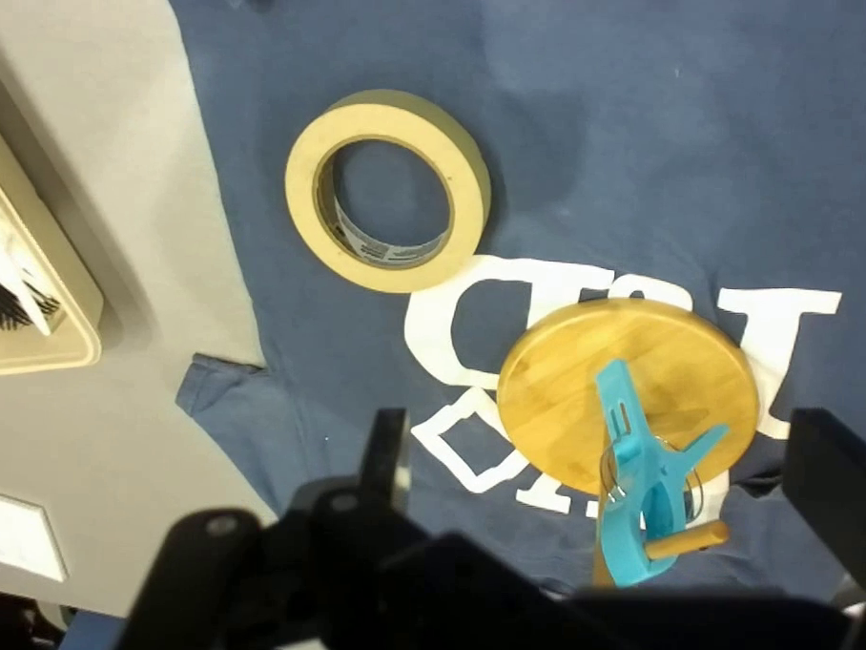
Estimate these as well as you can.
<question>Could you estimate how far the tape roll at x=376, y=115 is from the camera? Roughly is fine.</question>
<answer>35cm</answer>
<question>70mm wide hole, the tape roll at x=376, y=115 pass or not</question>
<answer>no</answer>
